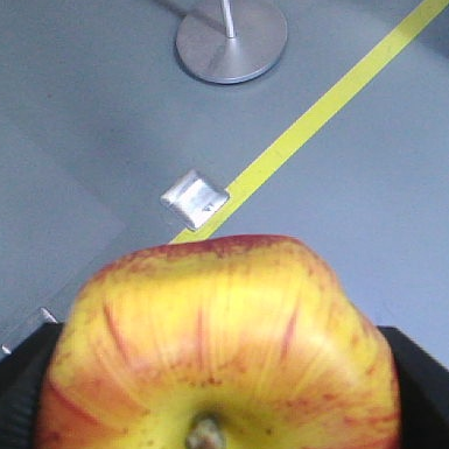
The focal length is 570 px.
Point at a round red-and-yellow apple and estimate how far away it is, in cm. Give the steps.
Location: (219, 386)
Edges: (44, 378), (395, 378)
Span in pixels = 395 - 44 = 351 px
Actual span ≈ 5.9 cm
Depth = focal length × actual span / span in pixels = 570 × 5.9 / 351 = 9.6 cm
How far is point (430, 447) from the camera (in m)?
0.088
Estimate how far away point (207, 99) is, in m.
1.399
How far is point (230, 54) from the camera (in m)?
1.414
